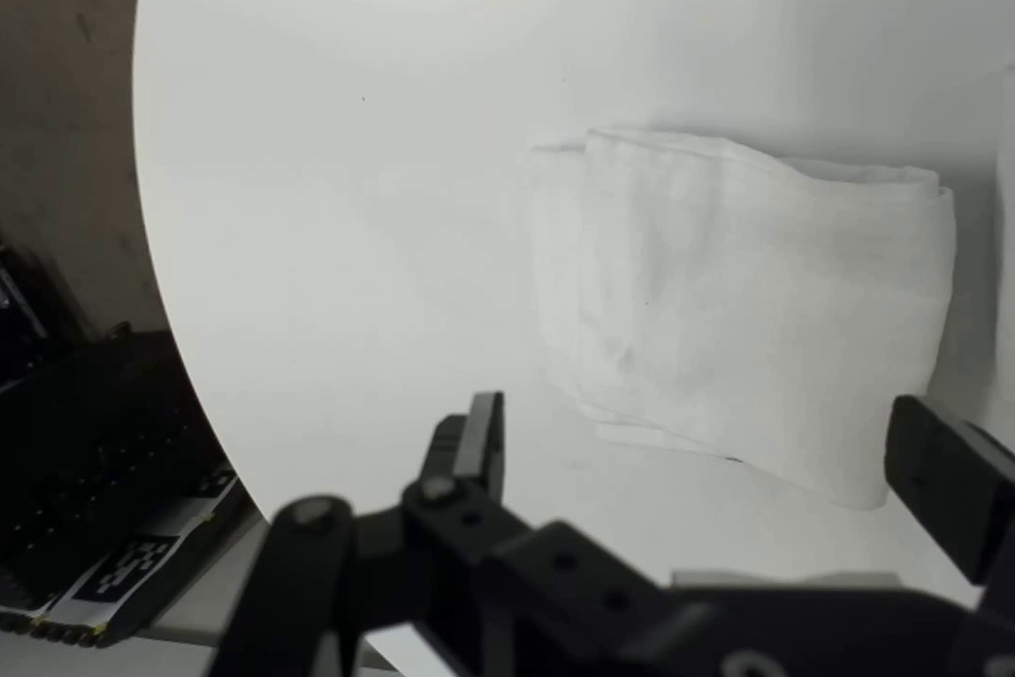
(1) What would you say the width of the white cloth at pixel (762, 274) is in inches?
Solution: 7.3
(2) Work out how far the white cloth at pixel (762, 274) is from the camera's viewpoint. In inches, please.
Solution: 11.4
